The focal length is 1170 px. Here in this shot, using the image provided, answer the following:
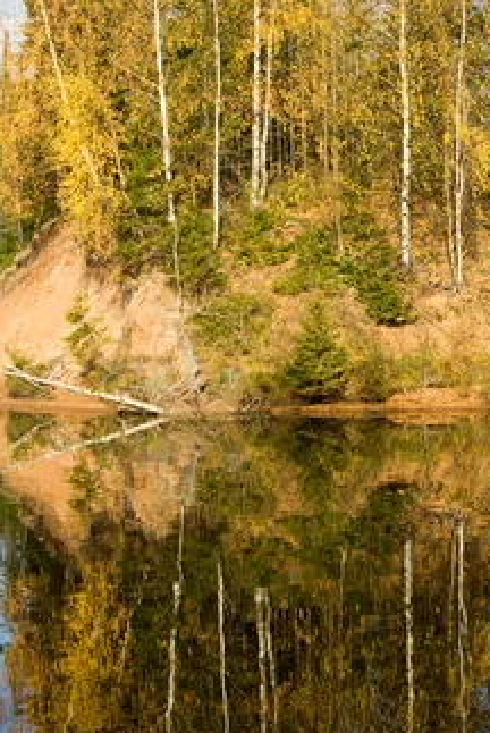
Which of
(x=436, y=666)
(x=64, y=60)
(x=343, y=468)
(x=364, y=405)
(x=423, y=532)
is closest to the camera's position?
(x=436, y=666)

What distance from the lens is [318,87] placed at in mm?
32130

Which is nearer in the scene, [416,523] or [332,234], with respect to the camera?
[416,523]

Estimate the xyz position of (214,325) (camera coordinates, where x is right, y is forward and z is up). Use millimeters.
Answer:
(-741, 28577, 999)

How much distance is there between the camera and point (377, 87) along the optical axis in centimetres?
3100

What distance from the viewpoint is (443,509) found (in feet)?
51.0

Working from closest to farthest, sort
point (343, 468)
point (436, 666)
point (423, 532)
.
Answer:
1. point (436, 666)
2. point (423, 532)
3. point (343, 468)

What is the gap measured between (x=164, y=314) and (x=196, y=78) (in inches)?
252

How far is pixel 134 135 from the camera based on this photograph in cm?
3139

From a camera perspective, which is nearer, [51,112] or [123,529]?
[123,529]

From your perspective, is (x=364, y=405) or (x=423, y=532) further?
(x=364, y=405)

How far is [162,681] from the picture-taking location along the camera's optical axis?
932cm

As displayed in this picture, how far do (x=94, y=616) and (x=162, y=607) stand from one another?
65 centimetres

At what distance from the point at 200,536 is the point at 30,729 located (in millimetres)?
5990

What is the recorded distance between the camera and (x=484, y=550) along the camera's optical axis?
13042mm

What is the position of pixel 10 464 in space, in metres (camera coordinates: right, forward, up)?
(-4.19, 21.28, -1.73)

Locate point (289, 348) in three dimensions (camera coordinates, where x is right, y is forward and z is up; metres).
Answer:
(1.06, 28.07, 0.44)

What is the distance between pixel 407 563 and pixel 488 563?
2.86 feet

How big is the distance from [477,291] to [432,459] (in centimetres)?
1057

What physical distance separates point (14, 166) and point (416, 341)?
13.3m

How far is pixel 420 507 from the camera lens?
15.8m

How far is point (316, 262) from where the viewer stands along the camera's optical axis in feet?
98.1

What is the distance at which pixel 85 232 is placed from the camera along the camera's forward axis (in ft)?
102
